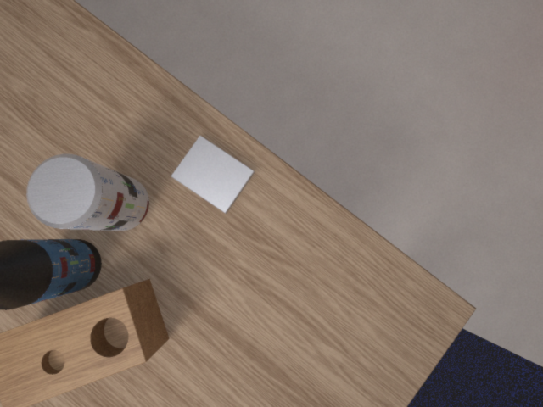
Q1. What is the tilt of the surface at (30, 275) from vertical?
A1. 31°

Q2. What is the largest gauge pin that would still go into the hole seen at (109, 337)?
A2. 37 mm

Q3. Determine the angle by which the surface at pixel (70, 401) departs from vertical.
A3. 90°

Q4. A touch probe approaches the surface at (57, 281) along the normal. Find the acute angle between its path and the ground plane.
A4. 0°

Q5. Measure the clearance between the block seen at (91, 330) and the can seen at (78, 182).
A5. 63 mm

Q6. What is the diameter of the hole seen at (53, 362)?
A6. 23 mm

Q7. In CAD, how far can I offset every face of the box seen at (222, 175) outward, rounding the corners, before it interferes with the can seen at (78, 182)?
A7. 35 mm

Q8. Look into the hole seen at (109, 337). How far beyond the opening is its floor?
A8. 27 mm

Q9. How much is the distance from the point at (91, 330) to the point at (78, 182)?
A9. 145 mm

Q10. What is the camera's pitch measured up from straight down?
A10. 6°

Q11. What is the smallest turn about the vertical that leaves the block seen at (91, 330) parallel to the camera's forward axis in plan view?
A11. 71°

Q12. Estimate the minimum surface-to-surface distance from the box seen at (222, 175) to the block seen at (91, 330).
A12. 115 mm

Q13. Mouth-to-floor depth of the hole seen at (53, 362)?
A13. 11 mm

